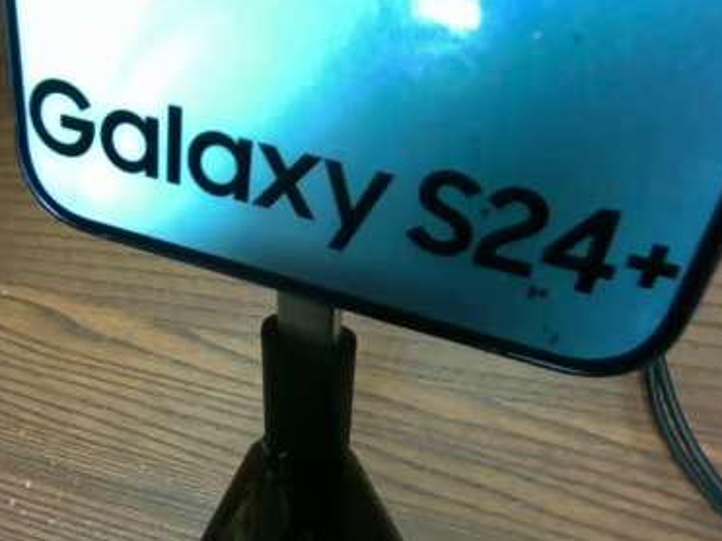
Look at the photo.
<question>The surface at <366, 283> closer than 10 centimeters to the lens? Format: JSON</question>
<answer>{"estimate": true}</answer>
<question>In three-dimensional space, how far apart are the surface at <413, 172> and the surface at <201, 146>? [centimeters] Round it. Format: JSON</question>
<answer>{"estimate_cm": 2}</answer>
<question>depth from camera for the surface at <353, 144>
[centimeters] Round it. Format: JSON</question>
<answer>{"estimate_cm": 6}</answer>
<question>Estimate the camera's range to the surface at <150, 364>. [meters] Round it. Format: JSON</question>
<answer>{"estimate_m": 0.28}</answer>
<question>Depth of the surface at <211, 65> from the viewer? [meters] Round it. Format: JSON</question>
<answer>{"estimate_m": 0.06}</answer>
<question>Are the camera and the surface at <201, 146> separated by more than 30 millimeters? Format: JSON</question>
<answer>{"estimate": true}</answer>
